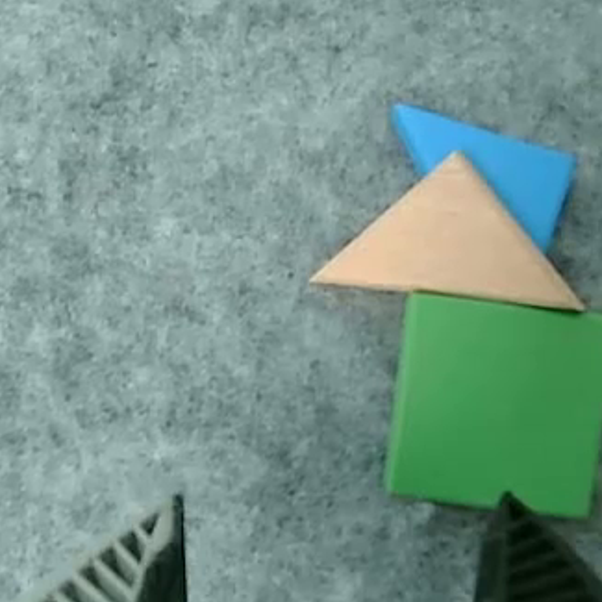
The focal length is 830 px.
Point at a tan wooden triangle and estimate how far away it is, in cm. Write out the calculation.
Pixel: (451, 236)
Edges: (447, 294), (461, 154)
Size in the image = √((461 − 447)² + (294 − 154)²) = 141 px
True size ≈ 2.2 cm
Distance from the camera = focal length × true size ÷ size in the image = 830 × 2.2 ÷ 141 = 13.0 cm
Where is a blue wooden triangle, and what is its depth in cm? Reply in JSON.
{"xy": [502, 160], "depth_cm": 13.7}
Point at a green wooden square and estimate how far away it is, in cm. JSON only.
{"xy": [502, 402], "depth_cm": 12.9}
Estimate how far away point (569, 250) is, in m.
0.142
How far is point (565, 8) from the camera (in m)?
0.146
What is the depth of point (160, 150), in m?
0.149
